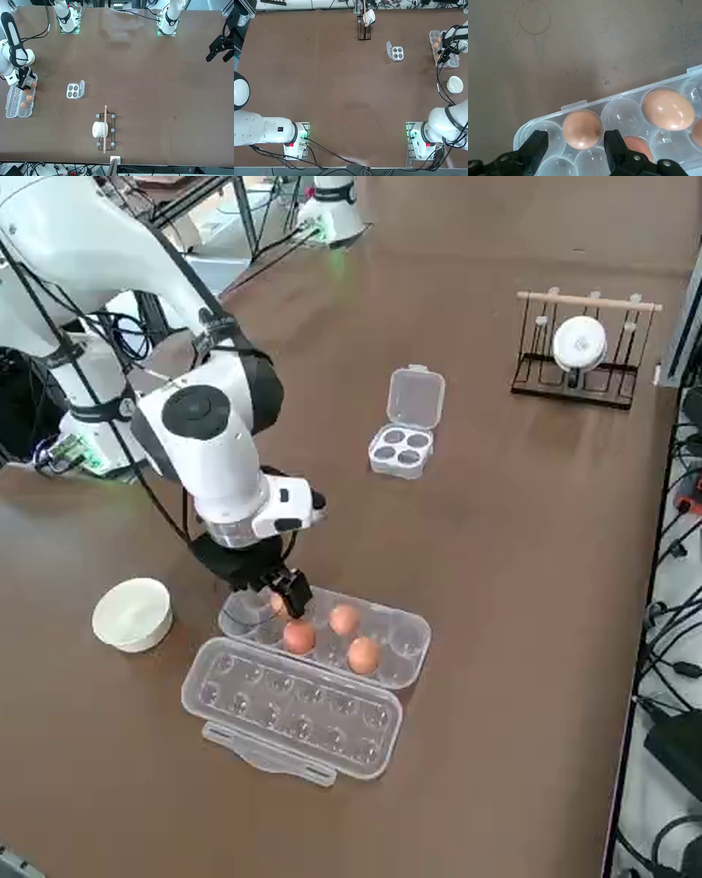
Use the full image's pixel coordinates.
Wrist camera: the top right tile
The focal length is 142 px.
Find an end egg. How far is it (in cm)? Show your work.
Location: (582, 129)
Opposite edges: (563, 134), (601, 124)
Size in pixels = √((601 - 563)² + (134 - 124)²) = 39 px
Physical size ≈ 4.4 cm
Depth = focal length × physical size / size in pixels = 142 × 4.4 / 39 = 16.0 cm
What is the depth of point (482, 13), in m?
0.185
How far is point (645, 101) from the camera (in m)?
0.161
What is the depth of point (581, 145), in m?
0.145
